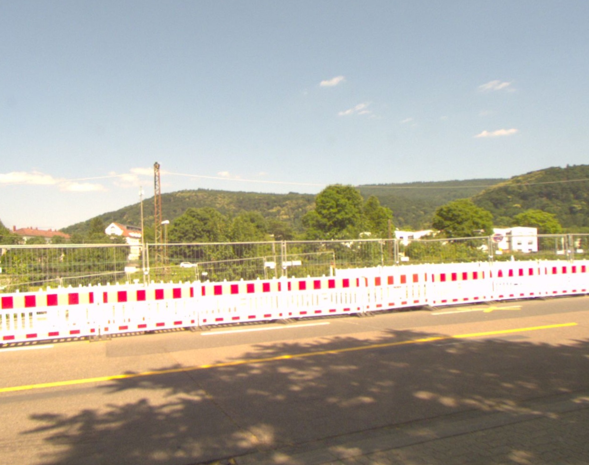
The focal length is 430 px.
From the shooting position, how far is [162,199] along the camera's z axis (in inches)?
1399

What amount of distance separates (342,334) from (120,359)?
4620 millimetres

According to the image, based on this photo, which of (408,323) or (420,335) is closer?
(420,335)

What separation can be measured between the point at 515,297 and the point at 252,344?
30.0 feet

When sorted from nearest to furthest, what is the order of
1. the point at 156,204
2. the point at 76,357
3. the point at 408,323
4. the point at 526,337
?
1. the point at 76,357
2. the point at 526,337
3. the point at 408,323
4. the point at 156,204

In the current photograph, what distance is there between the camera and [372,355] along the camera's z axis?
753 centimetres

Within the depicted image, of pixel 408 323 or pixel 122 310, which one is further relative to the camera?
pixel 408 323

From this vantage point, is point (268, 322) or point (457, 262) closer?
point (268, 322)

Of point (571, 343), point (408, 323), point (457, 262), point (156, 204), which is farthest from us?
point (156, 204)

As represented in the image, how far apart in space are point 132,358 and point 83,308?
1698mm

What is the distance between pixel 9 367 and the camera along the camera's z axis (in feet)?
21.3

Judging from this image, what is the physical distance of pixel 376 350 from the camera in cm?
785

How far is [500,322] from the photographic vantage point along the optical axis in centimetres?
1079

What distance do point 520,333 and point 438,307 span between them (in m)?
3.02

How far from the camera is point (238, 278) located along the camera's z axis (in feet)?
85.6

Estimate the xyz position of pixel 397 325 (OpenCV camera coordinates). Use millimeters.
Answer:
(2265, 2183, 10489)

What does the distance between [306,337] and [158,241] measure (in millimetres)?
28748

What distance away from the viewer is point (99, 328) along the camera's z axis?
860cm

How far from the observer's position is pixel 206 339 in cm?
868

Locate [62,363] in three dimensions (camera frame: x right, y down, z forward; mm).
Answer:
(-4148, 2308, 6882)

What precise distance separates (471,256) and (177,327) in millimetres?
22188

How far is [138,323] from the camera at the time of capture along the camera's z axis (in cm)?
908

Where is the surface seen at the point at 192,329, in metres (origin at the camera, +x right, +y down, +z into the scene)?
(-2.31, 2.13, 9.13)
